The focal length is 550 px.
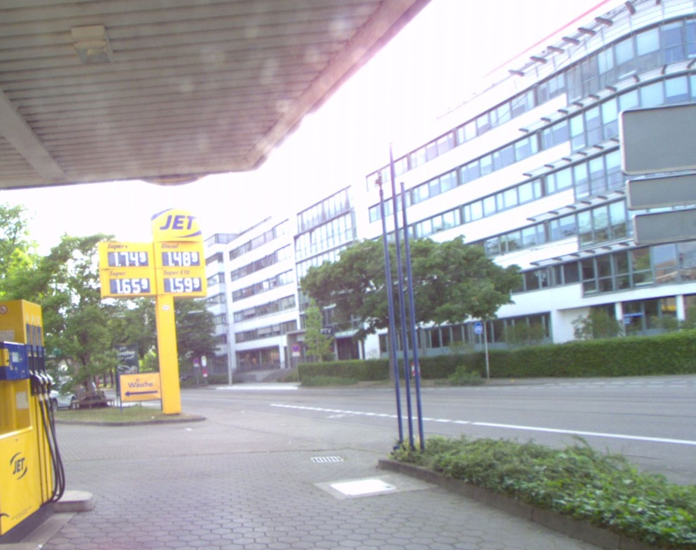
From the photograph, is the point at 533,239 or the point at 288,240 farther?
the point at 288,240

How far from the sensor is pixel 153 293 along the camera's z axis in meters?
19.7

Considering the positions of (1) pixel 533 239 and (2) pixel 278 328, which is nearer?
(1) pixel 533 239

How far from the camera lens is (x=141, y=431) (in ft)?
53.9

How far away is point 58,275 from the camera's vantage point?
2573 centimetres

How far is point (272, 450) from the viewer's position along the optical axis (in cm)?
1176

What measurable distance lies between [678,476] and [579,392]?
51.4 ft

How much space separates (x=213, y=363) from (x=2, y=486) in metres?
69.6

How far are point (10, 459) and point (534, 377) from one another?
32.0 m

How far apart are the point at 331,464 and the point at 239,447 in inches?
122

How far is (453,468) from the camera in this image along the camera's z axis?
7.30m

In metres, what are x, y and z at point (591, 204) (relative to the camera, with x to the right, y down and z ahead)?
(14.34, -4.00, 40.42)

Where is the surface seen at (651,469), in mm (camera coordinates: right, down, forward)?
(4298, 2921, 9102)

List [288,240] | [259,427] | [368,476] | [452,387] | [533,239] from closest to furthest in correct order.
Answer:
[368,476] < [259,427] < [452,387] < [533,239] < [288,240]

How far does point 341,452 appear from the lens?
36.9 feet

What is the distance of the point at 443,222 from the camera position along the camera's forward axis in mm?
49910

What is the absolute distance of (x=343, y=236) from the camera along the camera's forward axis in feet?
207

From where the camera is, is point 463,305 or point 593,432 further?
point 463,305

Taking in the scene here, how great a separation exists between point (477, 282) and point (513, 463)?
1072 inches

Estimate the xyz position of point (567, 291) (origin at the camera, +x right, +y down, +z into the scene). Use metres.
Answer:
(13.71, 1.43, 41.30)

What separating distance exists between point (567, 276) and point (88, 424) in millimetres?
33509

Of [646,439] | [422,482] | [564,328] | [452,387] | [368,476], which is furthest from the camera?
[564,328]

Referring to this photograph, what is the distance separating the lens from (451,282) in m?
40.5
